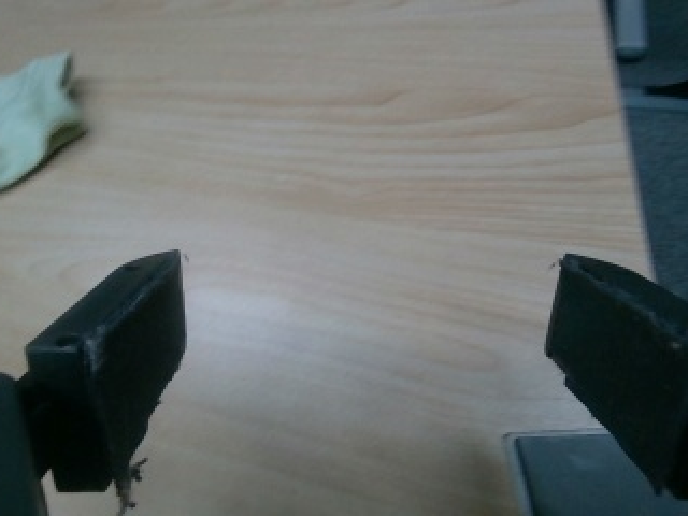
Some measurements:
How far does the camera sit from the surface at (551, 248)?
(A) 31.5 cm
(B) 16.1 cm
(B) 16.1 cm
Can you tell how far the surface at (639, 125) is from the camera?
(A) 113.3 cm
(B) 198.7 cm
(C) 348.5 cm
(A) 113.3 cm
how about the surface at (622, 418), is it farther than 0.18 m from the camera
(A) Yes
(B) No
(B) No
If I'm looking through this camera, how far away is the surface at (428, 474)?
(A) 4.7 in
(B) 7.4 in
(A) 4.7 in
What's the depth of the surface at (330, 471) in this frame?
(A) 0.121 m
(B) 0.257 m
(A) 0.121 m
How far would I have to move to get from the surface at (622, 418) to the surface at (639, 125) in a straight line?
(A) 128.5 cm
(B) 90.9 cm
(A) 128.5 cm
